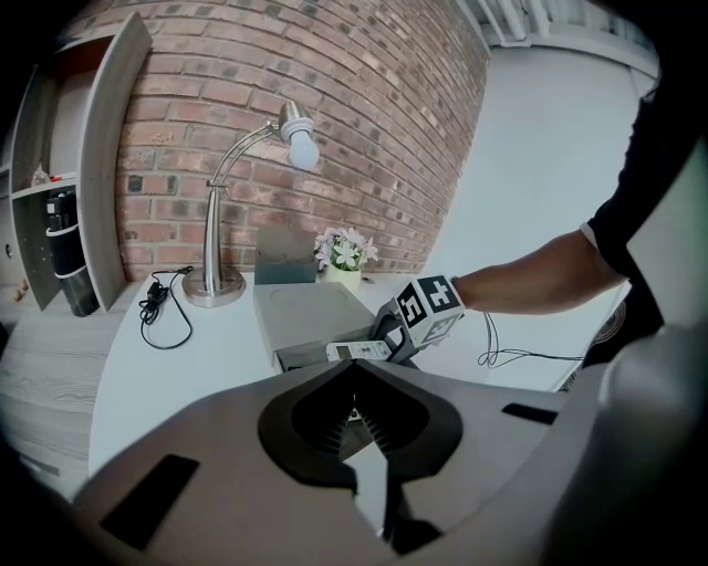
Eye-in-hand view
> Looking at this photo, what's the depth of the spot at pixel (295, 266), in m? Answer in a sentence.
From the lens, the spot at pixel (295, 266) is about 0.418m away.
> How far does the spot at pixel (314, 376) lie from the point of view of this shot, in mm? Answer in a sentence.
Relative to the camera, the spot at pixel (314, 376) sits at a depth of 74mm.
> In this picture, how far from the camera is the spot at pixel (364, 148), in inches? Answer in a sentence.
The spot at pixel (364, 148) has a depth from the camera of 18.2in.
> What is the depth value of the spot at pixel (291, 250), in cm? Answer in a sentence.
The range from the camera to the spot at pixel (291, 250) is 44.2cm.
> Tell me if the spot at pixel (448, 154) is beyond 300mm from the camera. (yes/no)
yes
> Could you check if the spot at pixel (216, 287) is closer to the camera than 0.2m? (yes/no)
no
